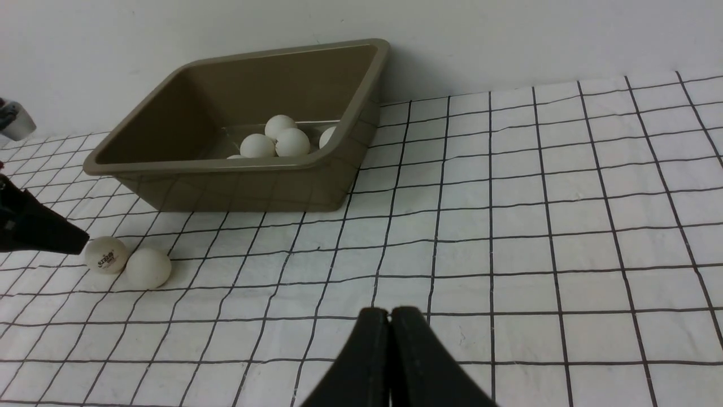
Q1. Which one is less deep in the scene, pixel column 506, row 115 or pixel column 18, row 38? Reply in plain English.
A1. Of pixel column 506, row 115 and pixel column 18, row 38, nearest the camera position is pixel column 506, row 115.

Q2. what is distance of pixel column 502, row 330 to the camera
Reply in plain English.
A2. The range from the camera to pixel column 502, row 330 is 14.8 in.

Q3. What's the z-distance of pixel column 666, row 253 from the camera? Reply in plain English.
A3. The camera is separated from pixel column 666, row 253 by 15.4 in.

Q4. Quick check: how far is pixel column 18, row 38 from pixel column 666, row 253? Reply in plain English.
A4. Straight-line distance, pixel column 18, row 38 to pixel column 666, row 253: 32.7 in.

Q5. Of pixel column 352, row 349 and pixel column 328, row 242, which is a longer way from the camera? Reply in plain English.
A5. Of pixel column 352, row 349 and pixel column 328, row 242, the one sitting further away is pixel column 328, row 242.

